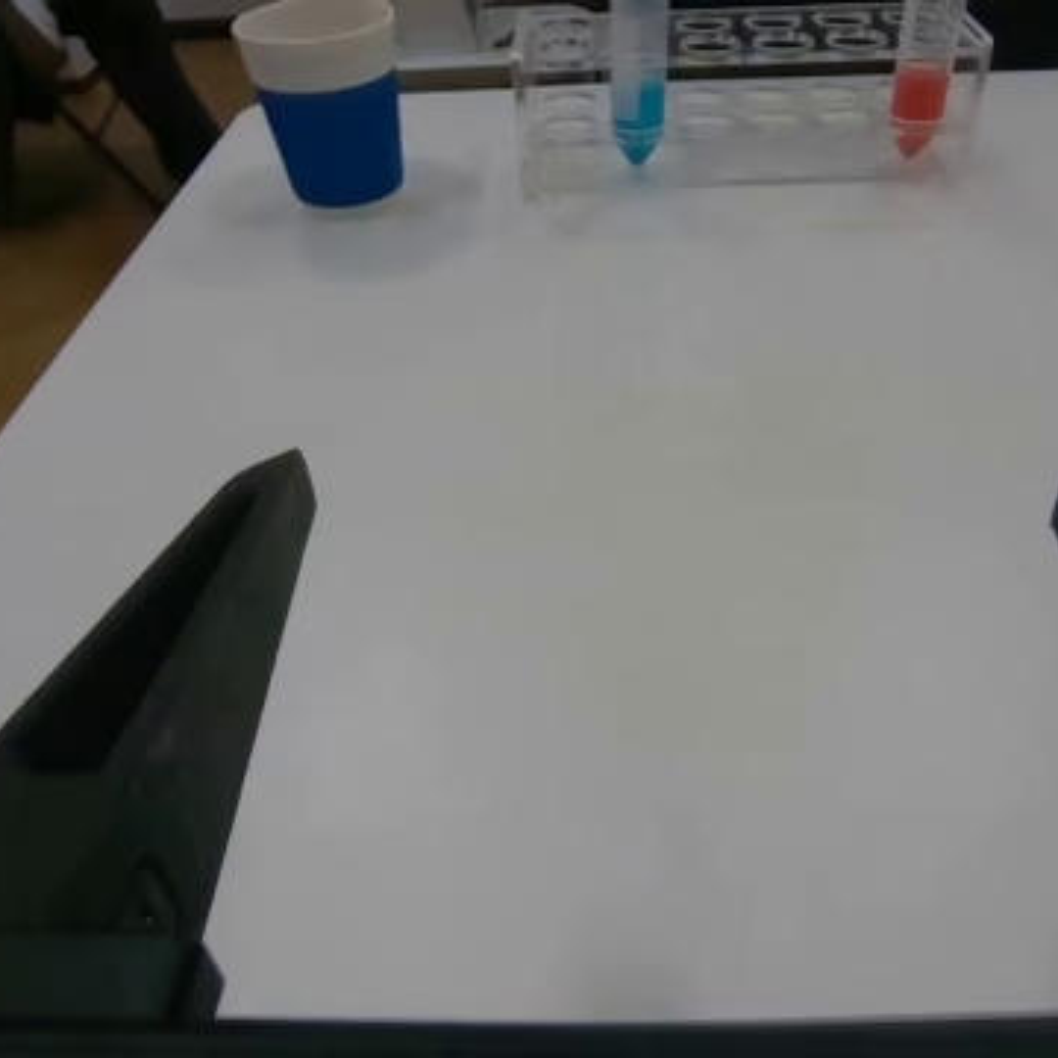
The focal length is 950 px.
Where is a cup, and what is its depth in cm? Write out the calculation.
Location: (312, 42)
Opposite edges: (263, 108), (397, 97)
Apparent size = √((397 − 263)² + (108 − 97)²) = 134 px
Physical size ≈ 6.5 cm
Distance = focal length × physical size / apparent size = 950 × 6.5 / 134 = 46.1 cm
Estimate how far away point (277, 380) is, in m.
0.394
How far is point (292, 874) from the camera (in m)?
0.238
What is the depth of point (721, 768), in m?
0.256
